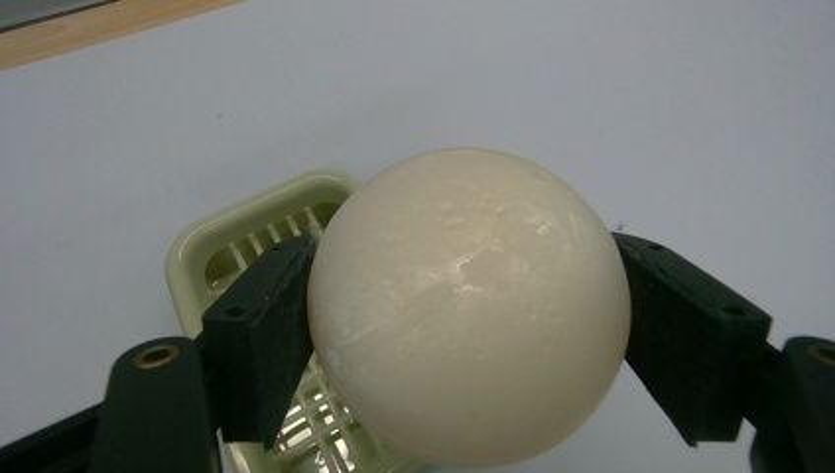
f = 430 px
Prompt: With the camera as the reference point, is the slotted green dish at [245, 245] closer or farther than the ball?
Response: farther

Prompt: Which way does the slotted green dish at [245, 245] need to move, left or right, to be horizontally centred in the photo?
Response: right

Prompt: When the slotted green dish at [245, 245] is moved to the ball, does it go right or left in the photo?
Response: right

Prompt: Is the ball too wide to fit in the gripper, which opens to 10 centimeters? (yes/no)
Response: no

